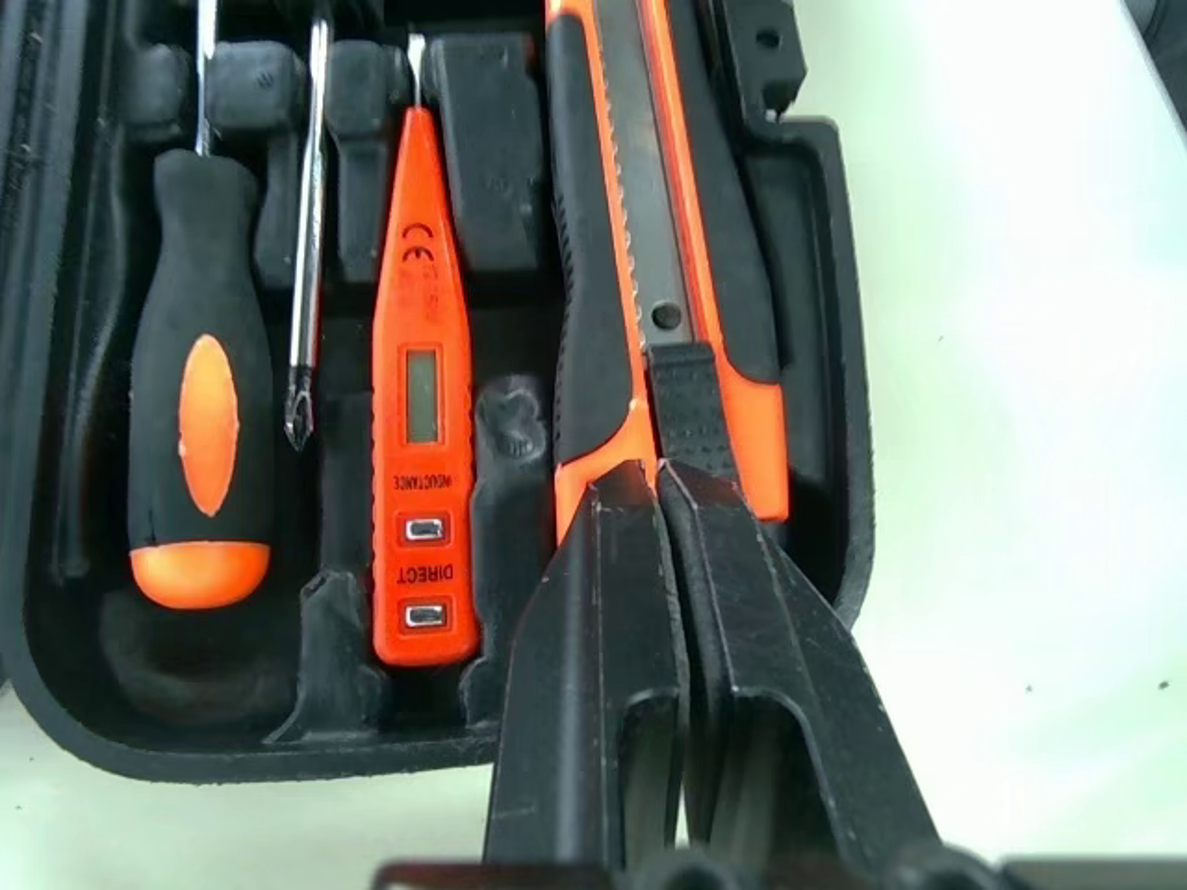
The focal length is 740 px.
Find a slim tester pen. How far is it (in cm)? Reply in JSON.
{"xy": [420, 392], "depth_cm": 12.8}
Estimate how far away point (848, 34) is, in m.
0.18
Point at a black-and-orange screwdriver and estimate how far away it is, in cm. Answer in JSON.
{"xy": [199, 399], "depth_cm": 12.2}
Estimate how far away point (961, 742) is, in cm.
13.9
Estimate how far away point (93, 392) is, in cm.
12.6
